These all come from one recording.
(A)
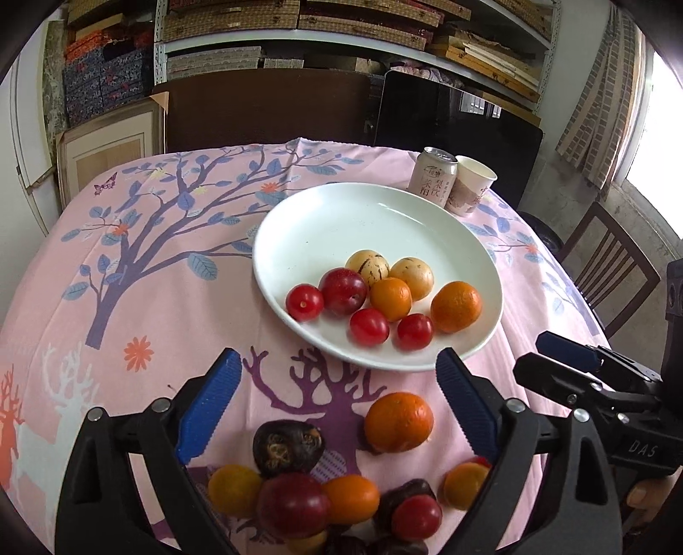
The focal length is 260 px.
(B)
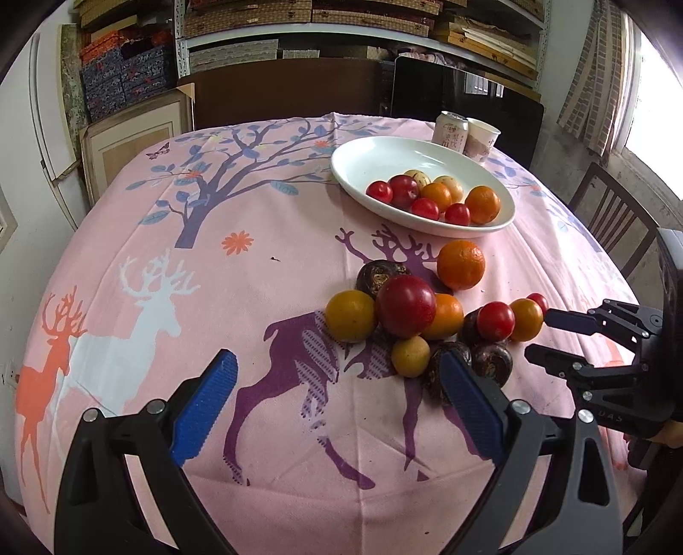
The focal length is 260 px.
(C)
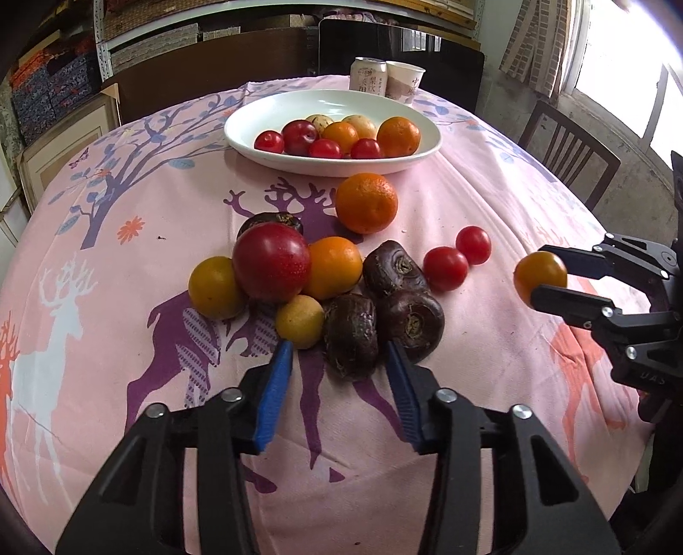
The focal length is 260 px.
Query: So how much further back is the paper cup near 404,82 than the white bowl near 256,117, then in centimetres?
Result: 6.2 cm.
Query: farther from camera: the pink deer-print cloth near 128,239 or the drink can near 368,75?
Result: The drink can.
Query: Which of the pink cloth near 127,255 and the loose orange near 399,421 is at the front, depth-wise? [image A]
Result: The loose orange.
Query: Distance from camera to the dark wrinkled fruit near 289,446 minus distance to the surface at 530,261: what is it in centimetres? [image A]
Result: -18.6 cm.
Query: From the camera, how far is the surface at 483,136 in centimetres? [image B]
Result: 38.0 cm.
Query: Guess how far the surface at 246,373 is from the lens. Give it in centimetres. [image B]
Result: 16.6 cm.
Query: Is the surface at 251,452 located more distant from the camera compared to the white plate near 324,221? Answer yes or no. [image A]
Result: No.
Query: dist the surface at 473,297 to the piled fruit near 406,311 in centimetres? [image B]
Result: 10.9 cm.
